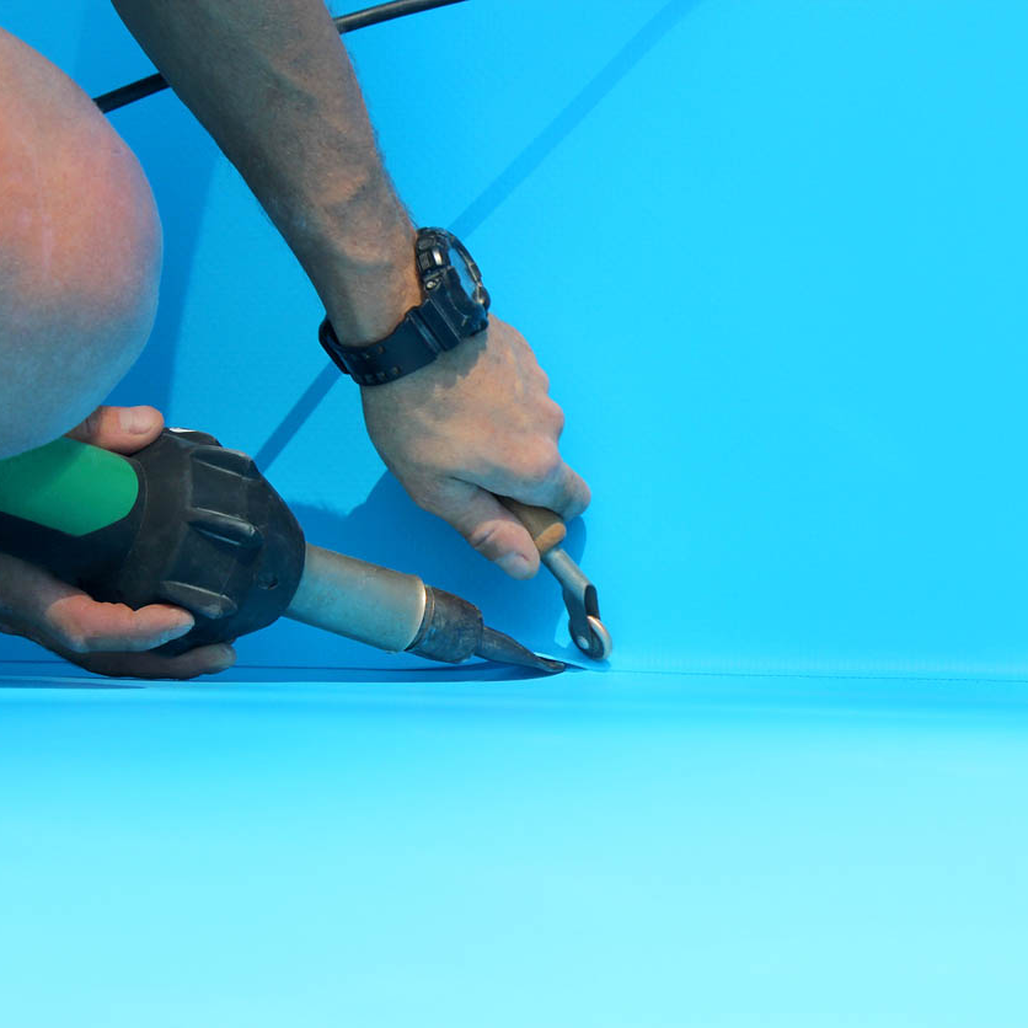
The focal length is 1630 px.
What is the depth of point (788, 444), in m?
0.797
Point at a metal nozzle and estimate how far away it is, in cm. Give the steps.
Position in the image: (514, 654)
Edges: (481, 640), (566, 669)
Apparent size = √((566 - 481)² + (669 - 640)²) = 90 px
Actual size ≈ 4.3 cm
Depth = focal length × actual size / apparent size = 1630 × 4.3 / 90 = 77.9 cm
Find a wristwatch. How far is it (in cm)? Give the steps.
Position in the image: (422, 321)
Edges: (354, 381), (475, 262)
Apparent size = √((475 - 354)² + (381 - 262)²) = 170 px
Actual size ≈ 7.4 cm
Depth = focal length × actual size / apparent size = 1630 × 7.4 / 170 = 71.0 cm
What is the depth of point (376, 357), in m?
0.716
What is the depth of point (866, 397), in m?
0.792
